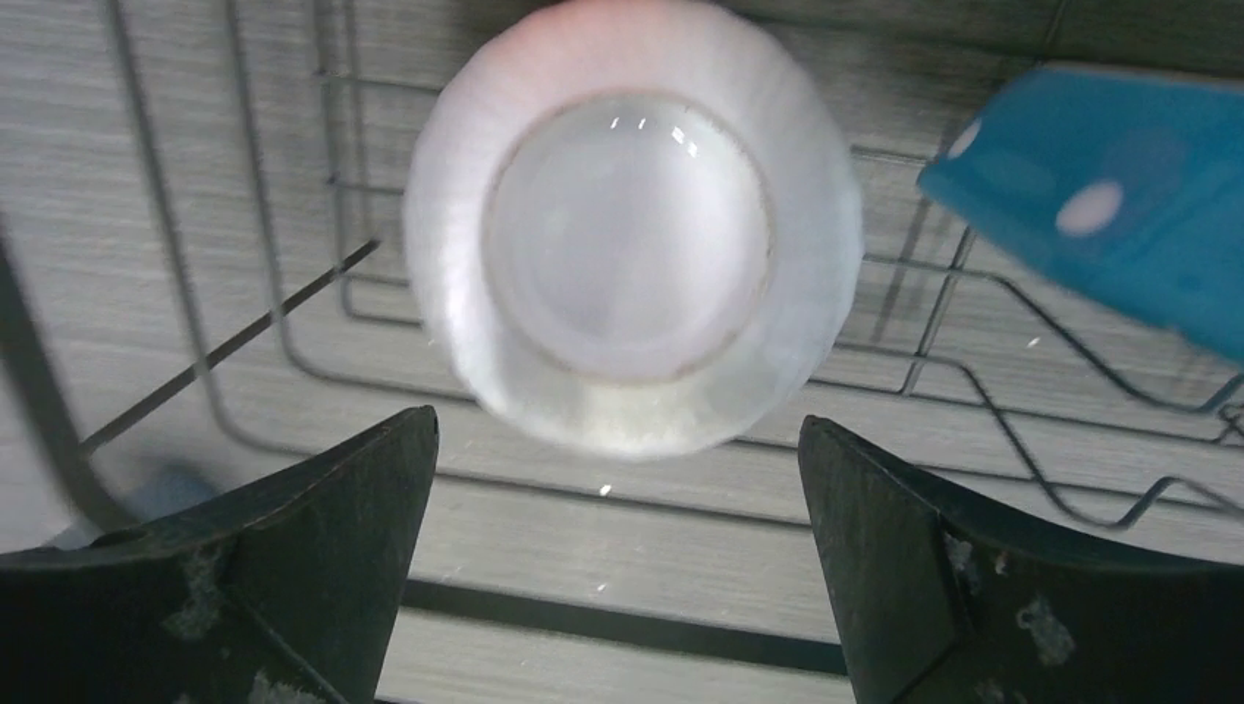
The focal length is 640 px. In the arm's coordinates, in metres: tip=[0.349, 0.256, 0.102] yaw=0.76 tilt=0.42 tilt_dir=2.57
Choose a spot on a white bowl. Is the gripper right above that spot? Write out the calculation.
White bowl: pixel (637, 242)
Where the gripper would land: (612, 425)
Gap right in the image ≈ 0.005 m
Gap up in the image ≈ 0.048 m
Image right, in the arm's axes = (cos(yaw), sin(yaw)) = (cos(0.76), sin(0.76)) = (0.725, 0.689)
Image up, in the arm's axes = (-sin(yaw), cos(yaw)) = (-0.689, 0.725)
Move = gap right × image right + gap up × image up = 0.005 × (0.725, 0.689) + 0.048 × (-0.689, 0.725) = (-0.029, 0.038) m
New position = tip + move = (0.349, 0.256) + (-0.029, 0.038) = (0.320, 0.294) m
Length of the move = √((-0.029)² + 0.038²) = 0.048 m
Lined up (within 0.02 m)? 0.048 ≥ 0.02, so no
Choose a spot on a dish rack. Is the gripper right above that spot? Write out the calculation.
Dish rack: pixel (1215, 409)
Where the gripper would land: (612, 425)
Gap right in the image ≈ 0.211 m
Gap up in the image ≈ -0.039 m (as if seen from straight overhead; perspective puts the point's pixel above the landing spot)
Image right, in the arm's axes = (cos(yaw), sin(yaw)) = (cos(0.76), sin(0.76)) = (0.725, 0.689)
Image up, in the arm's axes = (-sin(yaw), cos(yaw)) = (-0.689, 0.725)
Move = gap right × image right + gap up × image up = 0.211 × (0.725, 0.689) + (-0.039) × (-0.689, 0.725) = (0.180, 0.117) m
New position = tip + move = (0.349, 0.256) + (0.180, 0.117) = (0.529, 0.373) m
Length of the move = √(0.180² + 0.117²) = 0.215 m
Lined up (within 0.02 m)? 0.215 ≥ 0.02, so no
